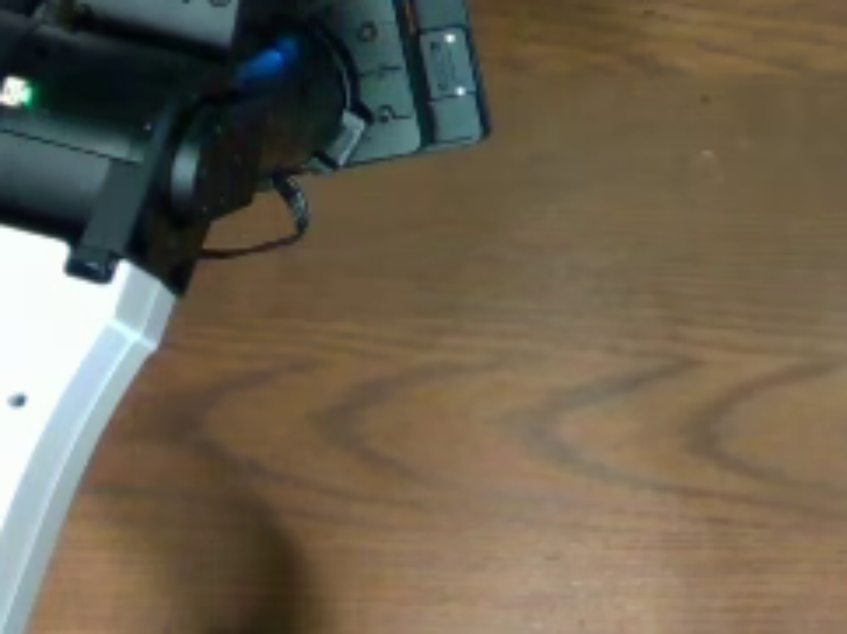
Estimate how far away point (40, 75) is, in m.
0.44
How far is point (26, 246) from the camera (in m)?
0.42
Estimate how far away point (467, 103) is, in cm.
61.9
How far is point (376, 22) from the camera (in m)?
0.60
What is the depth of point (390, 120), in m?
0.60
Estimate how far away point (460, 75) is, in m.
0.62
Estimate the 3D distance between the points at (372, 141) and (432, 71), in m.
0.04
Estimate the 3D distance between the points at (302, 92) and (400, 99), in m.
0.06
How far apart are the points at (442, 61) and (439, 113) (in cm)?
2.0
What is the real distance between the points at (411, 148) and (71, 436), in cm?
20.0
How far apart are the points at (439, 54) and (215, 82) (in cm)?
16.8
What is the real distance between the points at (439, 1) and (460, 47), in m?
0.02
